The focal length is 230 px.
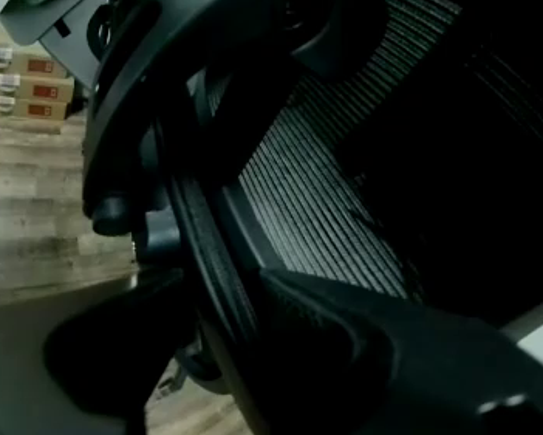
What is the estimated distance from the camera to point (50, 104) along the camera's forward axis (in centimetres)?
78.0

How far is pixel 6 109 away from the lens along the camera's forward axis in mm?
623

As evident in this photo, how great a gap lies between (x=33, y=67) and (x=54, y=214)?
2.435ft

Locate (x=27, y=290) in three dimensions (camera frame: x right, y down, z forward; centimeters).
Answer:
(-82.3, 32.8, 56.7)

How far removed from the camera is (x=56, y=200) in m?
0.758

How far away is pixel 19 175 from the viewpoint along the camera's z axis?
0.658 m

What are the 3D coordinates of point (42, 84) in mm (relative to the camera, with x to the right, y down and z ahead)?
(-1126, -600, 671)

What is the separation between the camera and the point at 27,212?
64.9 cm

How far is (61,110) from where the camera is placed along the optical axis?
0.850m

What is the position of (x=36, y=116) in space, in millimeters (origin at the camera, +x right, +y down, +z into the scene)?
(-1259, -470, 774)

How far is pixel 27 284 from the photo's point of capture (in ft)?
1.885

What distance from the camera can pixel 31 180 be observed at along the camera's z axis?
0.698 m

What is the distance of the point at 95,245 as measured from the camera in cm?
81.3
